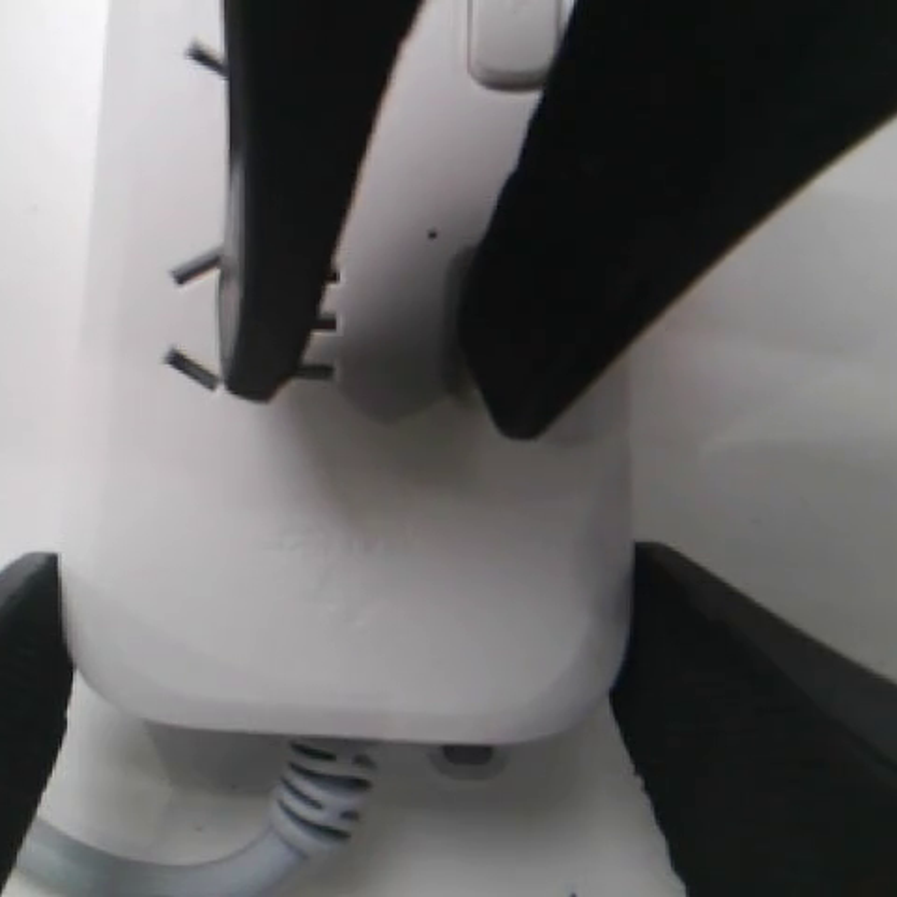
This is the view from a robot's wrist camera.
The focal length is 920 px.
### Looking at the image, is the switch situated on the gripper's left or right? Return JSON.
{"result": "right"}

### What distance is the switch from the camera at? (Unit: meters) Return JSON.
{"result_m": 0.119}

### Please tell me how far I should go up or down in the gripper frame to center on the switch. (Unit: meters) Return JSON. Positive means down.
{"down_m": -0.075}

